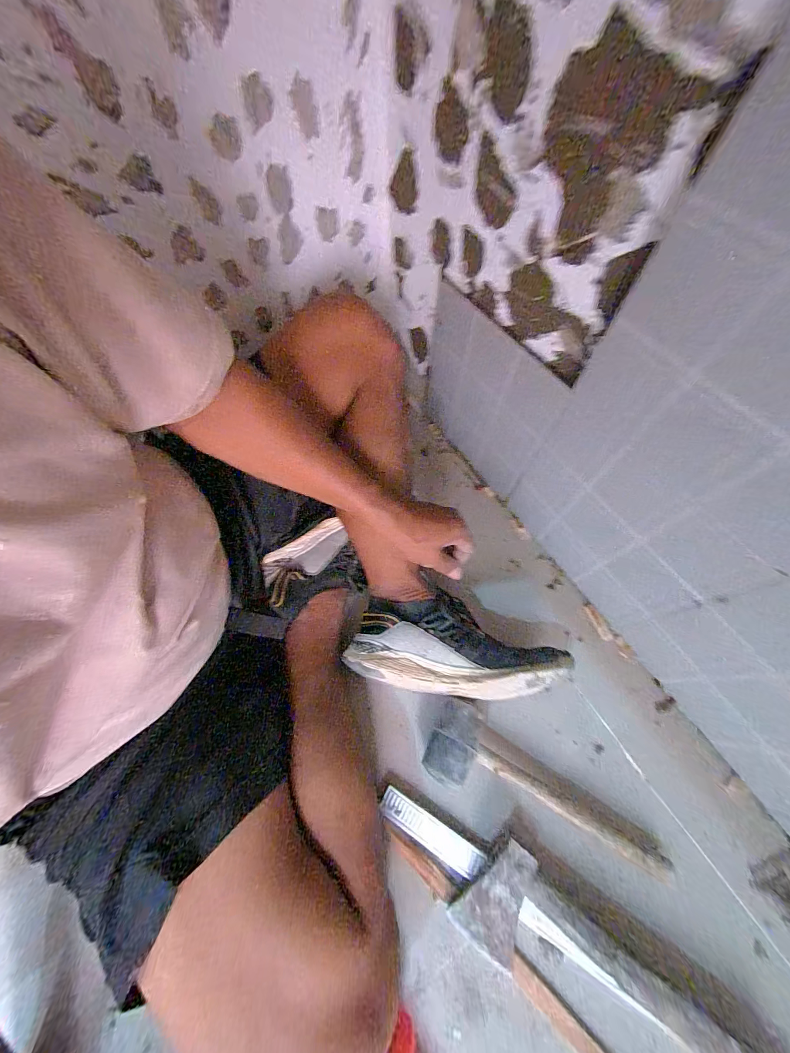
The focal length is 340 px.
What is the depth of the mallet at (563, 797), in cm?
41.4
